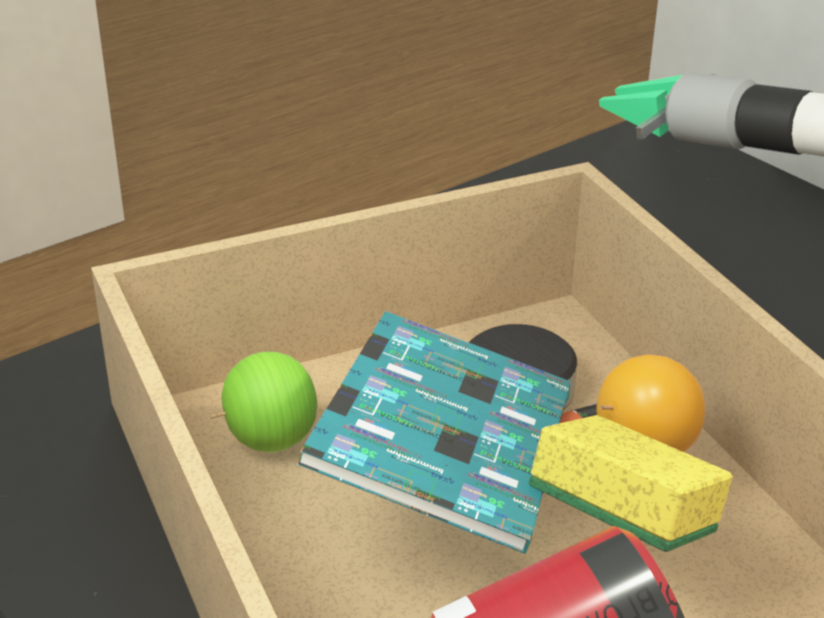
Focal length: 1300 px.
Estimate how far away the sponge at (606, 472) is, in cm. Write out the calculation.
Physical size ≈ 11.3 cm
Edges: (538, 443), (718, 521)
Size in the image = √((718 − 538)² + (521 − 443)²) = 196 px
Depth = focal length × physical size ÷ size in the image = 1300 × 11.3 ÷ 196 = 74.9 cm
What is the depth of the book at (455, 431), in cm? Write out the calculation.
Physical size ≈ 12.9 cm
Edges: (340, 386), (533, 462)
Size in the image = √((533 − 340)² + (462 − 386)²) = 207 px
Depth = focal length × physical size ÷ size in the image = 1300 × 12.9 ÷ 207 = 81.0 cm
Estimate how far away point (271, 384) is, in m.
0.884
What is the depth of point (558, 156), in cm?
131.0
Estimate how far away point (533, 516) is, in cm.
75.4
